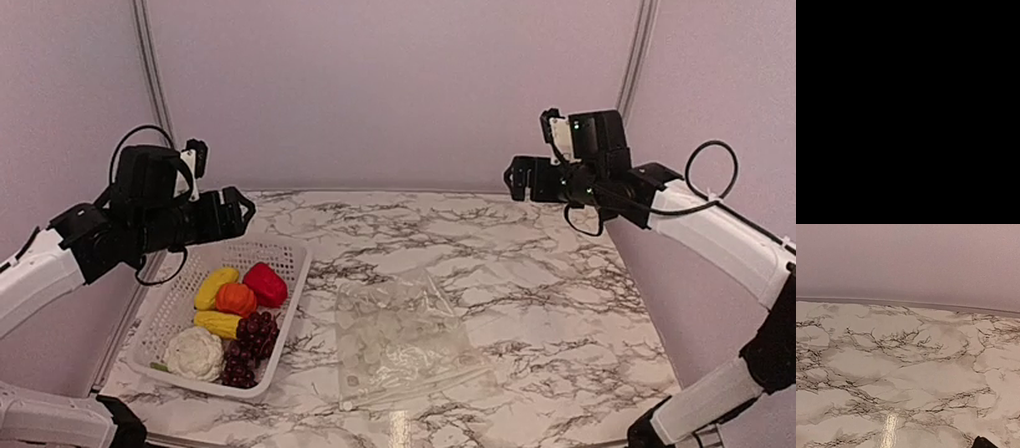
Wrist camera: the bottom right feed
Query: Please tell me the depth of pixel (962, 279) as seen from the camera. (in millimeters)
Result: 475 mm
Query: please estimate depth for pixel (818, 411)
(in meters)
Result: 0.37 m
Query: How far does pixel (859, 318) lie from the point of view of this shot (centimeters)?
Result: 49 cm
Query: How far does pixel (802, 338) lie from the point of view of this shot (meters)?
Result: 0.46 m
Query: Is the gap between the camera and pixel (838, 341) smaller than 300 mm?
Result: No
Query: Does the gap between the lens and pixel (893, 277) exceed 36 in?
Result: No
